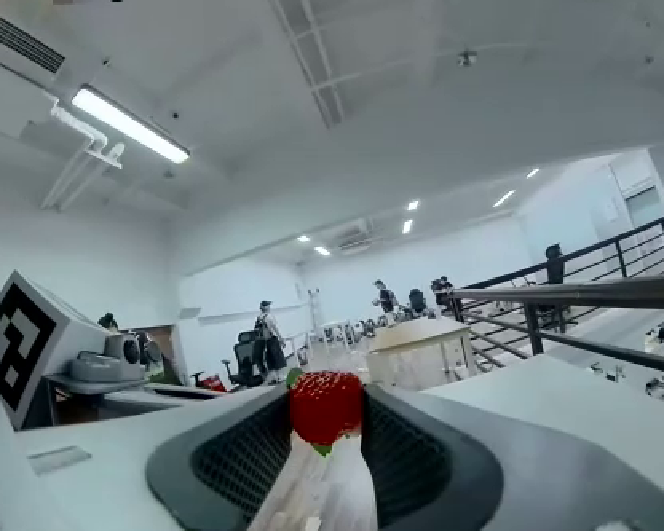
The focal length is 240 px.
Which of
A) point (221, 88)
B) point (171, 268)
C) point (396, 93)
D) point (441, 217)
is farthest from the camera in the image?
point (441, 217)

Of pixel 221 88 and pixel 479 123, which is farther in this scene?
pixel 479 123

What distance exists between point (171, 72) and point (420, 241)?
550.9cm

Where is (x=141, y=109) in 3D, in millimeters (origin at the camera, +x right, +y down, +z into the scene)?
(-1920, -1594, 1771)

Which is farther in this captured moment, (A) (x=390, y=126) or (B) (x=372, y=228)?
(B) (x=372, y=228)

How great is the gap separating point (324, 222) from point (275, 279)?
3.096 meters

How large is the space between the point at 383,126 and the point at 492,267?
14.945 feet

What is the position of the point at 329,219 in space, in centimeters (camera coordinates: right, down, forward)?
(-2.9, -57.5, 292.7)

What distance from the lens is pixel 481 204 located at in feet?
17.154

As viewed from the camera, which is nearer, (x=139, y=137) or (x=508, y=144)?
(x=139, y=137)

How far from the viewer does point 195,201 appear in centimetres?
334.9

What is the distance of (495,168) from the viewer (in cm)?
250.9

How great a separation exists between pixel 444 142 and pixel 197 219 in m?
3.627

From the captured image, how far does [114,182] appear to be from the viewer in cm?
233.3

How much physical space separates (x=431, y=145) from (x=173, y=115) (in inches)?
117.95

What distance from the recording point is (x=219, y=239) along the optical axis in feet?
10.635

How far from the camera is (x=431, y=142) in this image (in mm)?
2665

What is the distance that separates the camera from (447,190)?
104.98 inches

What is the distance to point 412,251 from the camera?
560.5 centimetres

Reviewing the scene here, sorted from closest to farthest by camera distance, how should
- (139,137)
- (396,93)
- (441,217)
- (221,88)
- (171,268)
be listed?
(139,137) < (221,88) < (396,93) < (171,268) < (441,217)

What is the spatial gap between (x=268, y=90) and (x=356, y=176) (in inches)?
55.82

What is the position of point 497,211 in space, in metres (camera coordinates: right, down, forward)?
(4.209, -1.393, 5.334)

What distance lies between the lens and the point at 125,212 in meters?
2.692
